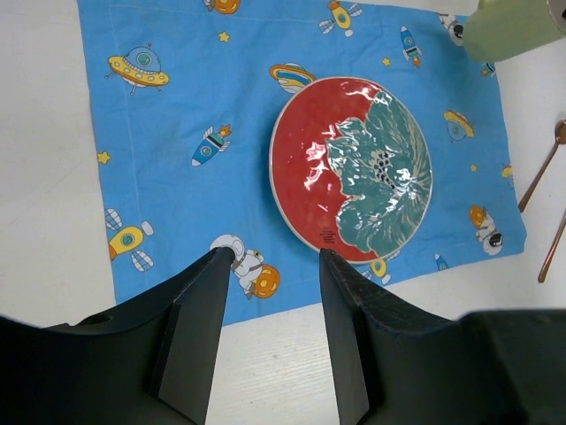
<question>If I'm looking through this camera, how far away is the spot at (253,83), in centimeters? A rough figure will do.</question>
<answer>38 centimeters</answer>
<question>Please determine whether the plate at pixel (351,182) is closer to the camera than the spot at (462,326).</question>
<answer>no</answer>
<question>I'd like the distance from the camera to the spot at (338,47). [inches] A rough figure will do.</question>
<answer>17 inches</answer>
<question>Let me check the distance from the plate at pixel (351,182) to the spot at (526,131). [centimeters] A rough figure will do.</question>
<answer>34 centimeters</answer>
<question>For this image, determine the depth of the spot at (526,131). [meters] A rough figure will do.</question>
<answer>0.54 meters</answer>
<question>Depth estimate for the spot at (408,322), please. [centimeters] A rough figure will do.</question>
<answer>7 centimeters</answer>
